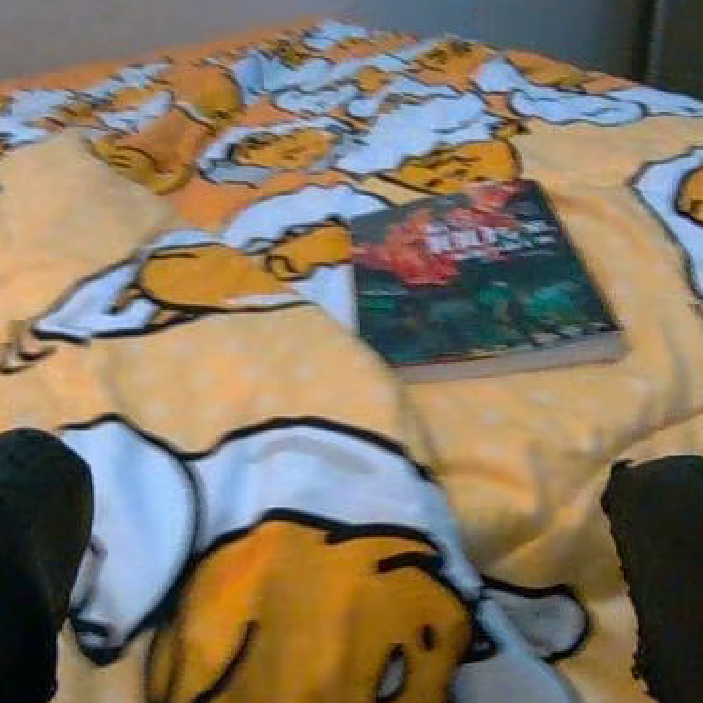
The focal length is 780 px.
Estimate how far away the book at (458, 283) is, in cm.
46.5
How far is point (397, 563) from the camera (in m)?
0.314
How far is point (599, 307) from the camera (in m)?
0.438
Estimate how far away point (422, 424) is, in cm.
37.7
